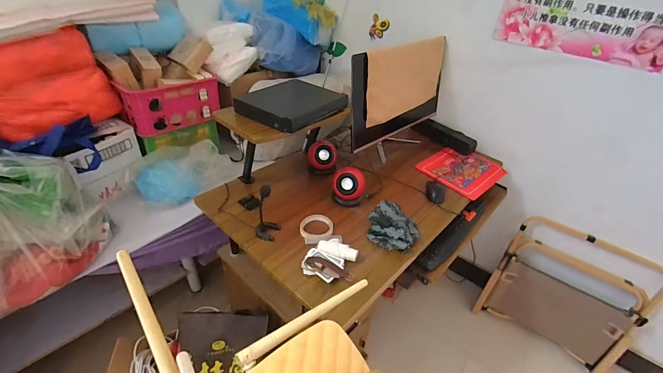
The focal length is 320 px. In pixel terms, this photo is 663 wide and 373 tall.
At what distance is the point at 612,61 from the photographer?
1.011 m

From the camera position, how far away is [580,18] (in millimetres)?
1011

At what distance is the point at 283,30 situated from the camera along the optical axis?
142.5cm

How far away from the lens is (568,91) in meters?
1.145

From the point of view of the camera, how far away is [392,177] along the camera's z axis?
1167 mm

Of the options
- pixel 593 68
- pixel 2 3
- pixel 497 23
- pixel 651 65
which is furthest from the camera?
pixel 497 23

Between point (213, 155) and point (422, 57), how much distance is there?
0.879 metres

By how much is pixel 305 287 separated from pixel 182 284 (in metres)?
1.110

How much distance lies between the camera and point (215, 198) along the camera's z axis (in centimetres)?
99.5

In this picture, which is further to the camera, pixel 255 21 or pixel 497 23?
pixel 255 21

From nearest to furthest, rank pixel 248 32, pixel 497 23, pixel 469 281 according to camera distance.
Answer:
1. pixel 497 23
2. pixel 248 32
3. pixel 469 281

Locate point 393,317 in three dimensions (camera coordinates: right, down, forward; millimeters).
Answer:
(317, 664, 1611)

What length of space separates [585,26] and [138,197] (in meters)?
1.656

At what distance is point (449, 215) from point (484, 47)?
713 mm

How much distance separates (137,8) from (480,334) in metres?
1.882

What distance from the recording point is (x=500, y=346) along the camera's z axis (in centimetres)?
139.5

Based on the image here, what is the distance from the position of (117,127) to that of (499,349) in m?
1.787

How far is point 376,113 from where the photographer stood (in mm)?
1130

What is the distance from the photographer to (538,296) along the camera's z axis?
133.0 centimetres

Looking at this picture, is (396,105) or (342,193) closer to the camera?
(342,193)

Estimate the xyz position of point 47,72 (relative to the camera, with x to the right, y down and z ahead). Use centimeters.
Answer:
(-84.9, -34.1, 101.4)

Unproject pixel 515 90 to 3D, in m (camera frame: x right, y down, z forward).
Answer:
(0.734, -0.378, 1.240)

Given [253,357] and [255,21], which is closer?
[253,357]
